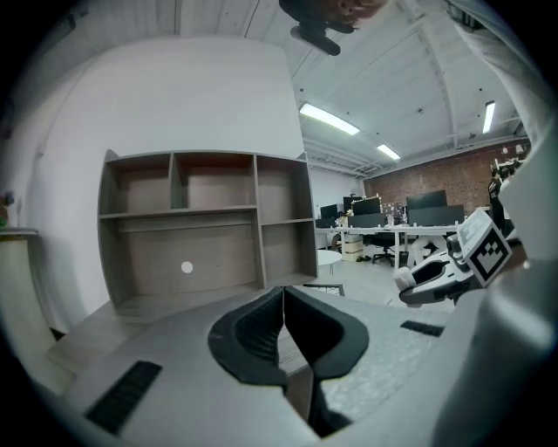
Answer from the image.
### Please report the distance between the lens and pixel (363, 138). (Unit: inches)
102.2 in.

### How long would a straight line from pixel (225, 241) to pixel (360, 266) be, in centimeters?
287.2 cm.

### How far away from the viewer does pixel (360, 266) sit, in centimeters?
247.7 cm.

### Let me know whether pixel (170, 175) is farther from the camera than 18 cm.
Yes.

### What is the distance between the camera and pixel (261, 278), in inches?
20.0 in.

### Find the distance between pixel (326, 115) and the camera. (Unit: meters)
1.576 m.

